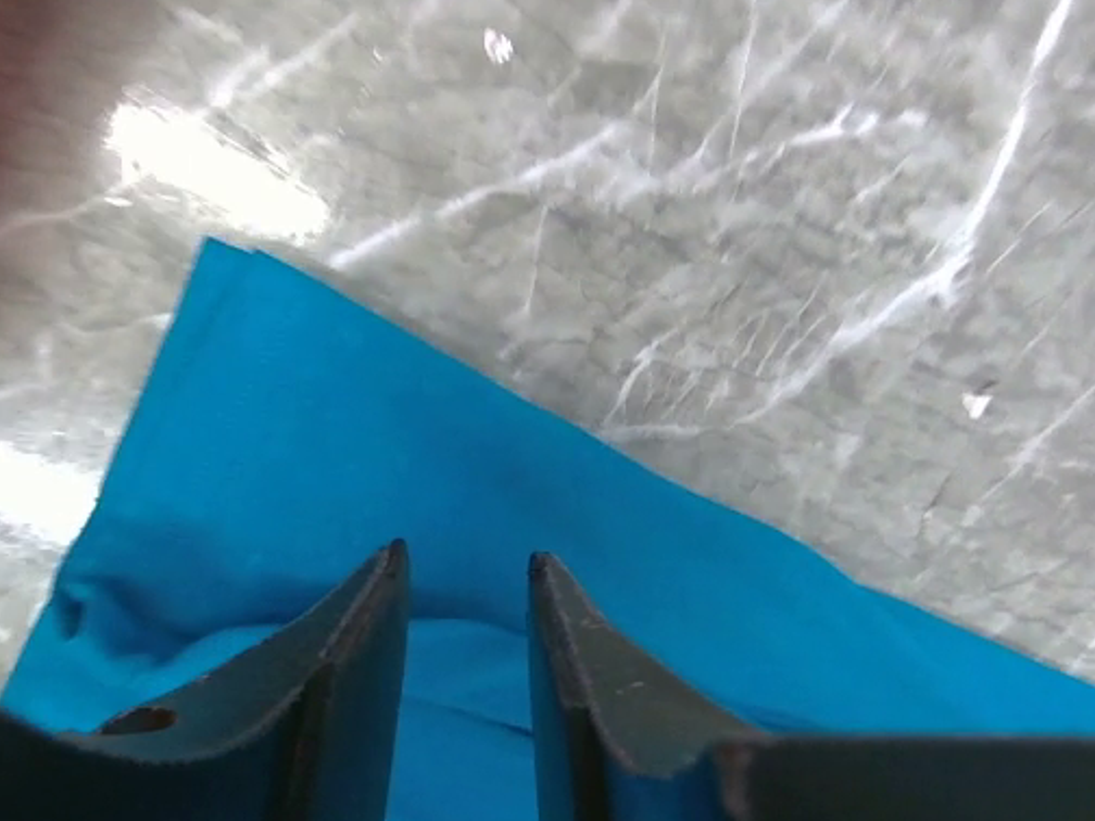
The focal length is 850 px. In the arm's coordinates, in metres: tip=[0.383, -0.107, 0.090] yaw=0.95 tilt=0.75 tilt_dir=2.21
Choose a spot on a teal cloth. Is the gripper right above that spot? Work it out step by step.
Teal cloth: pixel (303, 435)
Where the gripper would land: (401, 488)
Gap right in the picture ~ -0.024 m
Gap up in the picture ~ 0.015 m
Picture right, in the arm's axes = (cos(yaw), sin(yaw)) = (cos(0.95), sin(0.95)) = (0.582, 0.813)
Picture up, in the arm's axes = (-sin(yaw), cos(yaw)) = (-0.813, 0.582)
Move = gap right * picture right + gap up * picture up = -0.024 * (0.582, 0.813) + 0.015 * (-0.813, 0.582) = (-0.026, -0.011) m
Goal = tip + move = (0.383, -0.107) + (-0.026, -0.011) = (0.357, -0.118) m
Length of the move = sqrt((-0.026)**2 + (-0.011)**2) = 0.028 m
Lined up (within 0.02 m)? 0.028 >= 0.02, so no
